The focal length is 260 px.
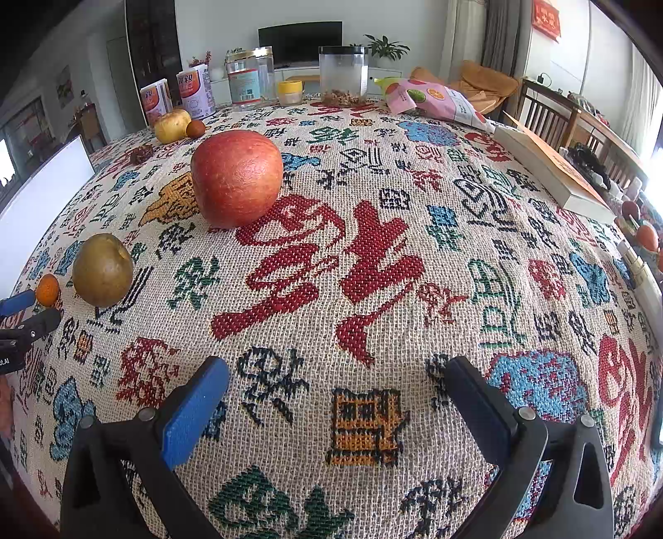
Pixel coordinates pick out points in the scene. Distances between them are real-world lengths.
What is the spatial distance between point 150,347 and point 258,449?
3.31 inches

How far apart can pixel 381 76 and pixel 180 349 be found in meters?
2.81

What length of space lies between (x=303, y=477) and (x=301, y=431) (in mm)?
21

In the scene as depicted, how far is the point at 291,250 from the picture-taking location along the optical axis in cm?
15.4

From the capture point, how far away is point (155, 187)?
0.722ft

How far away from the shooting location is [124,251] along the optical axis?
0.12 m

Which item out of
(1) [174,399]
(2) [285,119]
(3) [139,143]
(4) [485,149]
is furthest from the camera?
(3) [139,143]

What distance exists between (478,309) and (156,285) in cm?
19.9

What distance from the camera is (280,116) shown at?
33.1 cm

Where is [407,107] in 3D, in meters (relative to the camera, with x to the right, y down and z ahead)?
(0.111, -0.274, 0.313)

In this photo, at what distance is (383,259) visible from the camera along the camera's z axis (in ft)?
0.49

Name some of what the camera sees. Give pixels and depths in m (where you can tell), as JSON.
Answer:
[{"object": "mandarin", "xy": [47, 289]}, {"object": "book", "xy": [551, 174]}, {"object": "apple", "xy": [237, 183], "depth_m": 0.125}, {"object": "yellow-lidded tub", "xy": [289, 92], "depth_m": 0.354}, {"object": "snack bag", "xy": [435, 102], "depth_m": 0.305}]

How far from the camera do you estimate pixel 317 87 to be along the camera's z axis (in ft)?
6.45

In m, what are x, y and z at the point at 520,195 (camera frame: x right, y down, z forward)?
(0.197, -0.096, 0.207)

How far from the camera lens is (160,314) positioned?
0.413 ft

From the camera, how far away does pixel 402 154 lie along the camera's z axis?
0.23 meters

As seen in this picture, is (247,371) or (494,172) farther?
(494,172)

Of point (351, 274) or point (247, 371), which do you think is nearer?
point (247, 371)
